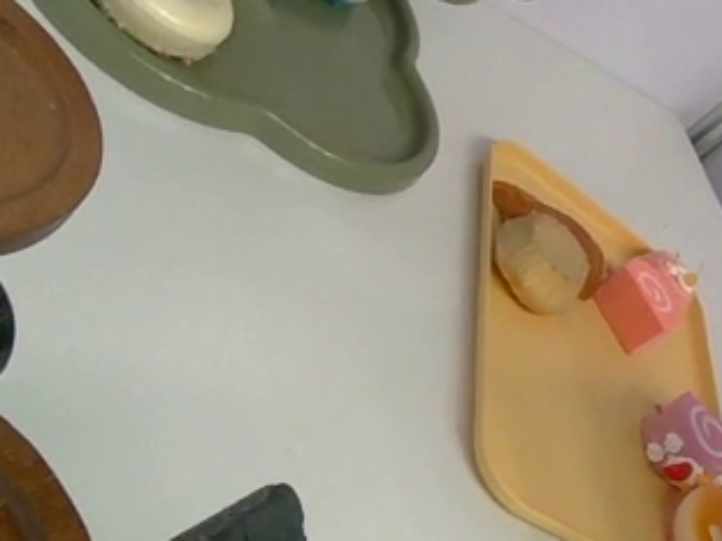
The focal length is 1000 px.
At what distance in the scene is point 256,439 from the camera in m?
0.43

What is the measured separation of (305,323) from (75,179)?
187 mm

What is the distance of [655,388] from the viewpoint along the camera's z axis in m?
0.66

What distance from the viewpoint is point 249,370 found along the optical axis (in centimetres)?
45.2

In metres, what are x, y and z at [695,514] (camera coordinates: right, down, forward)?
(0.193, 0.141, 0.547)

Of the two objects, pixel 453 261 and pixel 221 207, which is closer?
pixel 221 207

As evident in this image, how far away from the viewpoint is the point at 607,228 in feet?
2.44

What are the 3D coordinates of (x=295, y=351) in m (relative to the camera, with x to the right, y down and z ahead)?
(-0.028, 0.038, 0.476)

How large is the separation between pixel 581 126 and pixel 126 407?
0.54 metres

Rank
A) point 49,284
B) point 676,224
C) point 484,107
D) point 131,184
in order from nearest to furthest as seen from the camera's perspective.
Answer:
point 49,284 → point 131,184 → point 484,107 → point 676,224

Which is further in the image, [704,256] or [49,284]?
[704,256]

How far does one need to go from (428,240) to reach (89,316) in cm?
23.0

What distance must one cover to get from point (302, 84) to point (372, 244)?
103 mm

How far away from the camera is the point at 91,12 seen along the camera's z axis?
0.51 m

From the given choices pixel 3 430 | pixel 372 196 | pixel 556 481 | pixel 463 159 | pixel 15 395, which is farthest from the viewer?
pixel 463 159

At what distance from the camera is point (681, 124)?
1.01m

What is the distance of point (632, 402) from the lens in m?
0.63

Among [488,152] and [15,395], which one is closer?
[15,395]

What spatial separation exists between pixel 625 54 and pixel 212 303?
60.7 centimetres

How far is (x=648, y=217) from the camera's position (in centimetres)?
82.3

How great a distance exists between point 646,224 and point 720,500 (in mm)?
306

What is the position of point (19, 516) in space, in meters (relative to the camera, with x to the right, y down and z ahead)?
(-0.066, 0.050, 0.215)

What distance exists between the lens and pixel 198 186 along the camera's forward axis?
0.50m
